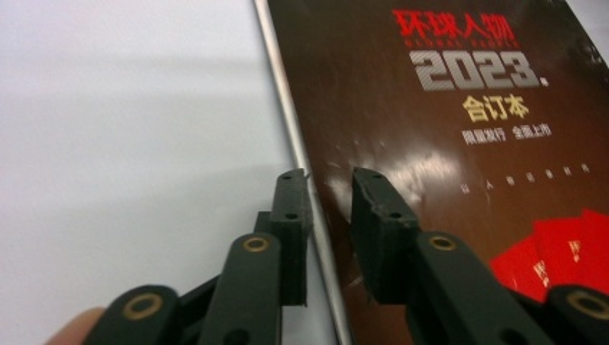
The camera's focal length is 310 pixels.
Depth reading at the book @ 444,144? Answer in a sentence. The depth of the book @ 444,144 is 131 mm.
What depth does the camera see the spot at 101,240 at? Answer in a sentence. From the lens, the spot at 101,240 is about 97 mm away.
Could you estimate how far the spot at 175,121 is from the camera? Answer in a sentence. The camera is separated from the spot at 175,121 by 118 mm.
